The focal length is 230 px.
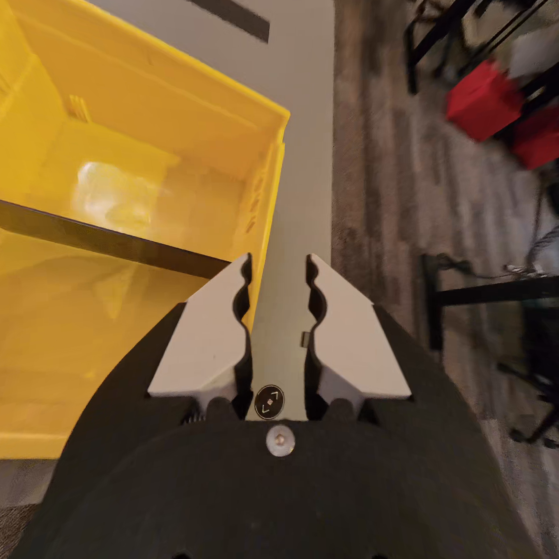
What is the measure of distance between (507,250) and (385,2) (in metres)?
2.17

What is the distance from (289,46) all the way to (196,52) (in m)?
0.16

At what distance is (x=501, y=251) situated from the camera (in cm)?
180.8

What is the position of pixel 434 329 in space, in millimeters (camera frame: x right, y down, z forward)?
(883, 287, 1338)

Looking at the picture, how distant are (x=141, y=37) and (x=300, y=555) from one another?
0.906 feet

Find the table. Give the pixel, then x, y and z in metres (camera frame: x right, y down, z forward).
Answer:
(299, 151), at (0.029, -0.186, 0.341)

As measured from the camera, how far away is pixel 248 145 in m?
0.24

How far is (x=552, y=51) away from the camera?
6.398 ft

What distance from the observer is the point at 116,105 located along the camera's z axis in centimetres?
22.1

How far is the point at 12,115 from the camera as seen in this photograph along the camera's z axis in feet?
0.59

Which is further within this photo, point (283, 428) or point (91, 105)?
point (91, 105)

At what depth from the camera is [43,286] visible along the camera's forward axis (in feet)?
0.66

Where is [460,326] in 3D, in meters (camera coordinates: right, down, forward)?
(1.123, 0.294, 1.457)

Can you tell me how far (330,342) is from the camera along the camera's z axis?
7.7cm

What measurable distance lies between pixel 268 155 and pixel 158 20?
257 millimetres

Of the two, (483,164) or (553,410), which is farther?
(483,164)

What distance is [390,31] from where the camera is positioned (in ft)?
5.85

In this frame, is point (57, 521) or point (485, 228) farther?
point (485, 228)
